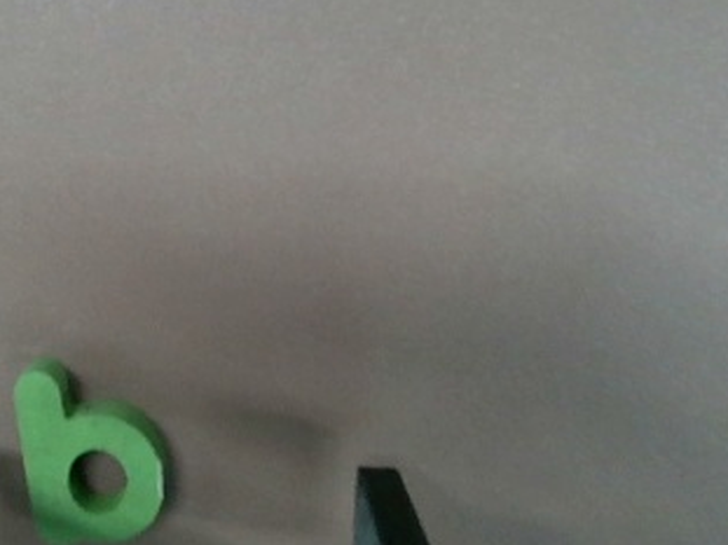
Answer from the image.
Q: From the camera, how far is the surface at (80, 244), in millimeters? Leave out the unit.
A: 157
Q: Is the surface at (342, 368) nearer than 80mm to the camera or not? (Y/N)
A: N
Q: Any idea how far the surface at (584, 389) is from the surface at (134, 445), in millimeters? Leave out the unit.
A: 81
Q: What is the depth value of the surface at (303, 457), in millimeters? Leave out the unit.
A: 170
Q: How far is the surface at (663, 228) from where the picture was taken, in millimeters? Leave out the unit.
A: 168
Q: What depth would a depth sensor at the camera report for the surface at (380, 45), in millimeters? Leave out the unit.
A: 155
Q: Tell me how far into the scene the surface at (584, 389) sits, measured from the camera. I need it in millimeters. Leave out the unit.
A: 173
